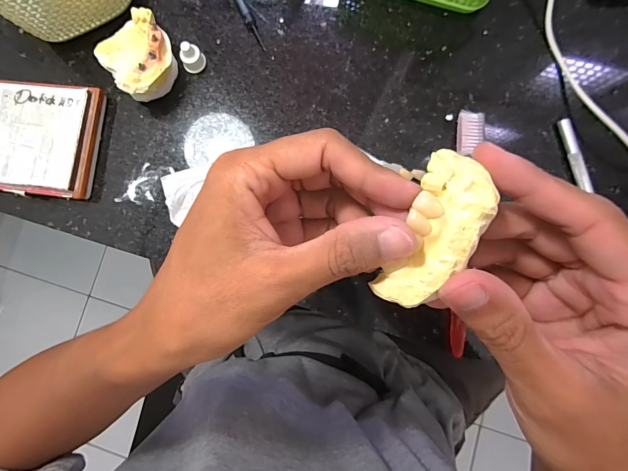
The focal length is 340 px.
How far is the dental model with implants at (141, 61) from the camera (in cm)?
28.7
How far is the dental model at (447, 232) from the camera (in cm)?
13.4
